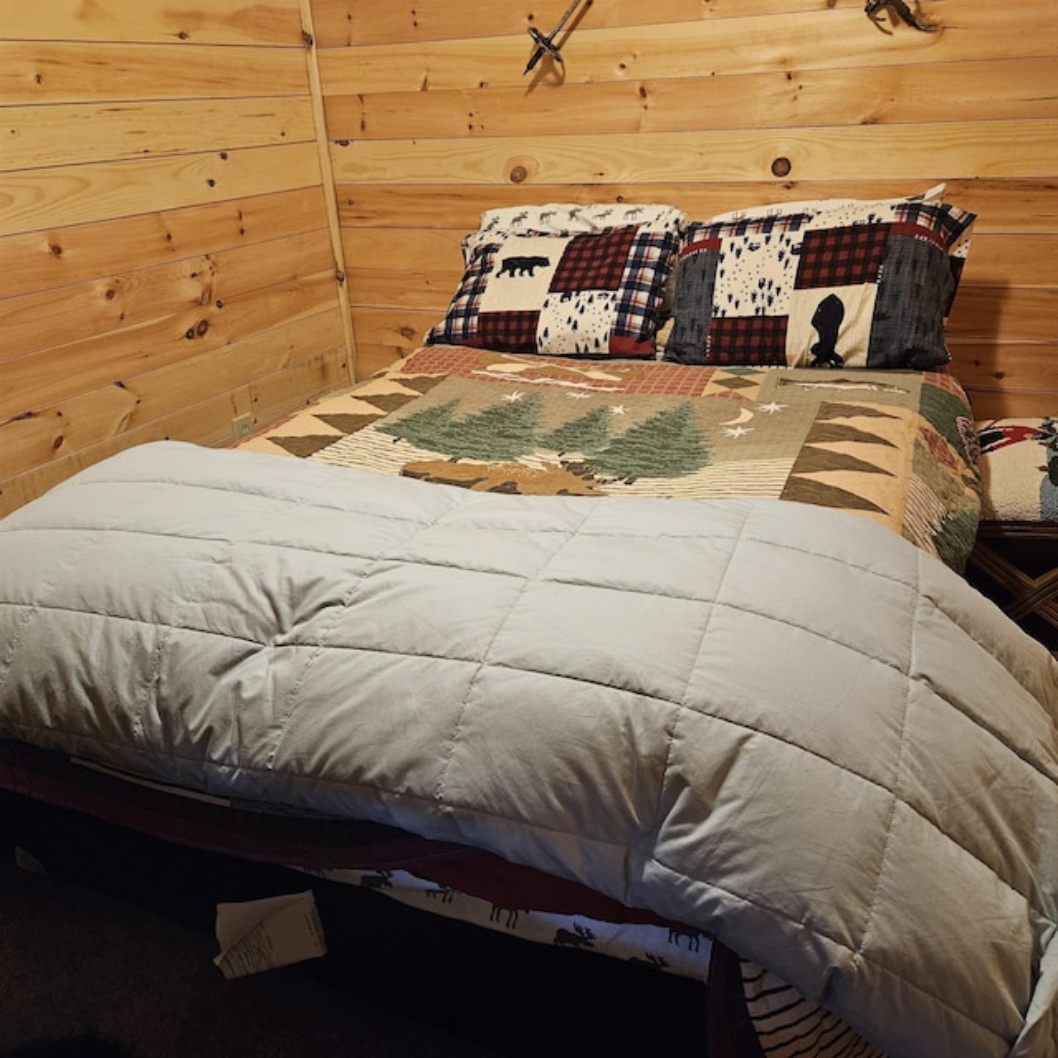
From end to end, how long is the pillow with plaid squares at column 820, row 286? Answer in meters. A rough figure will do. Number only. 0.7
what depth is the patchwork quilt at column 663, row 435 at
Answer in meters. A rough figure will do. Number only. 2.9
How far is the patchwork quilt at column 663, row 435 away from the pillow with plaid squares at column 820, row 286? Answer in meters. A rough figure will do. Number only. 0.7
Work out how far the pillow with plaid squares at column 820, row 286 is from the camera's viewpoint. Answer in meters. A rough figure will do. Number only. 3.3
